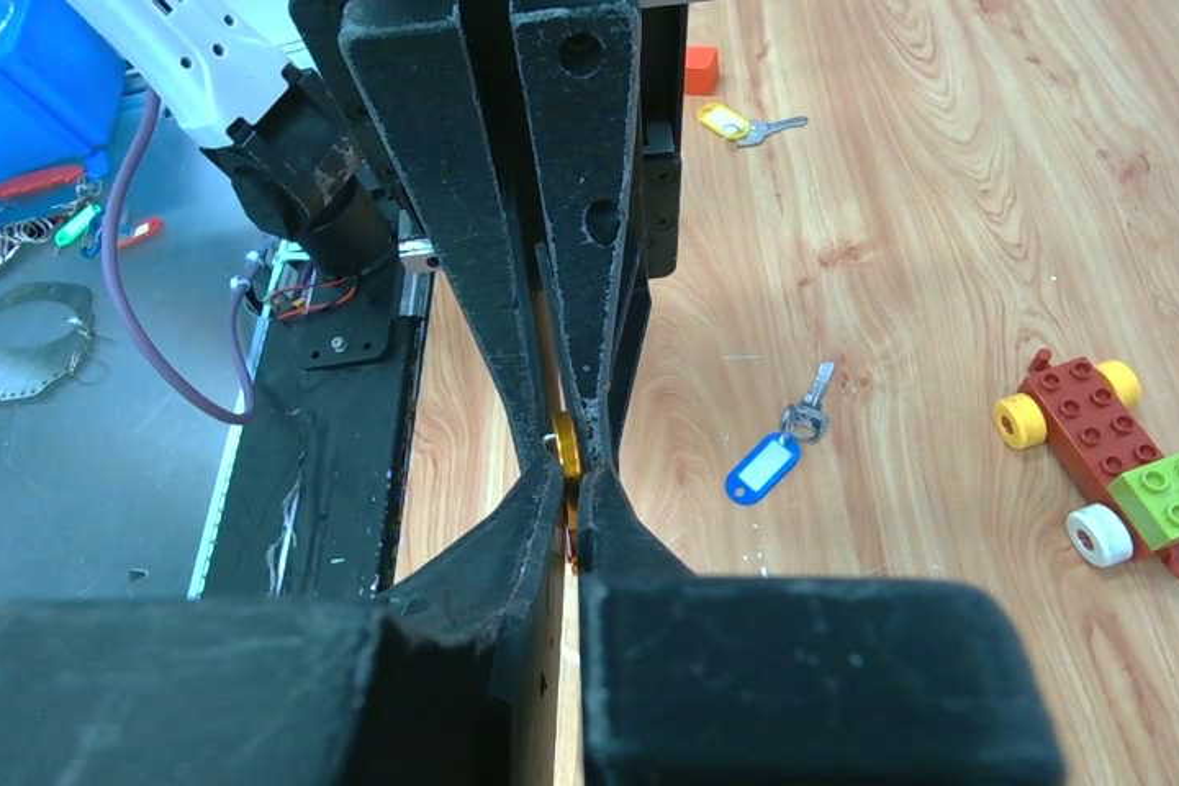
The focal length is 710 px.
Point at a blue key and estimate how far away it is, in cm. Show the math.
Position in the image: (772, 459)
Edge pixels: (732, 499), (792, 439)
Span in the image = √((792 - 732)² + (499 - 439)²) = 85 px
Real span ≈ 4.8 cm
Depth = focal length · real span / span in the image = 710 · 4.8 / 85 = 40.1 cm
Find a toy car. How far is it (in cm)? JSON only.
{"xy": [1158, 495], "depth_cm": 29.6}
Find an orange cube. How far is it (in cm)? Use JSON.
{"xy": [704, 72], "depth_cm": 52.9}
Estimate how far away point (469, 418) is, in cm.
45.2
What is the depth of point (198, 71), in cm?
37.2
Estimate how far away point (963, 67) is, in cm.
49.8
